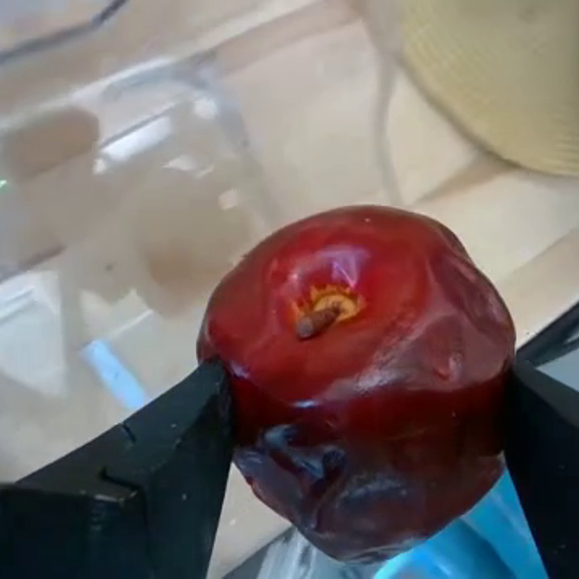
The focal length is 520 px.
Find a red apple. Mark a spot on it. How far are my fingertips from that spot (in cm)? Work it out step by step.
Where the fingertips would meet: pixel (375, 385), depth: about 11.0 cm
Red apple: pixel (356, 373), depth: about 8.9 cm
Ahead = object depth - fingertip depth = 8.9 - 11.0 = -2.1 cm
Right of the fingertips: about -0.5 cm
Down from the fingertips: about -0.6 cm
Distance = sqrt(ahead^2 + right^2 + down^2) = sqrt((-2.1)^2 + (-0.5)^2 + (-0.6)^2) = 2.2 cm
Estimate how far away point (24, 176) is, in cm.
18.8
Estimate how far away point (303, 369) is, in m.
0.09
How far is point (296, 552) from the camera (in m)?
0.27
